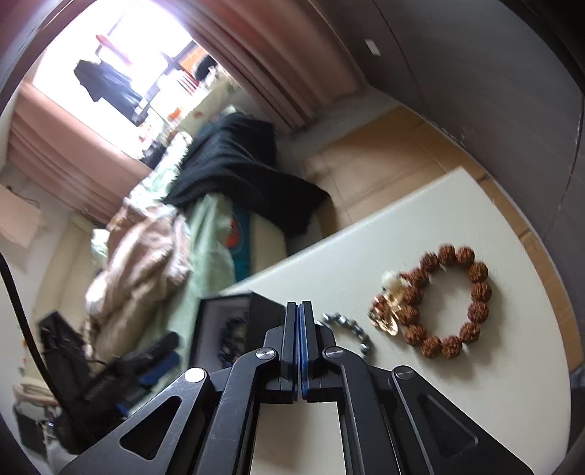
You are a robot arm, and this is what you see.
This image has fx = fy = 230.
[request] How far does the camera sit from point column 355, row 219? Roughly is fine.
[reply] about 81 cm
[request] So how far away from us is point column 360, row 331 in this picture? Roughly is fine.
[reply] about 19 cm
[request] Say how far point column 435, row 153 is from point column 396, row 282. Roughly is fine.
[reply] about 81 cm
[request] Which has more distance from the camera: point column 435, row 153 or point column 444, row 340?
[reply] point column 435, row 153
[request] Distance of point column 212, row 72 from the lens? Roughly is fine.
[reply] about 105 cm
[request] Estimate the distance from the camera to point column 396, row 282. Roughly is fine.
[reply] about 18 cm
[request] How far is point column 155, row 349 from me, looking through this camera? Roughly is fine.
[reply] about 15 cm
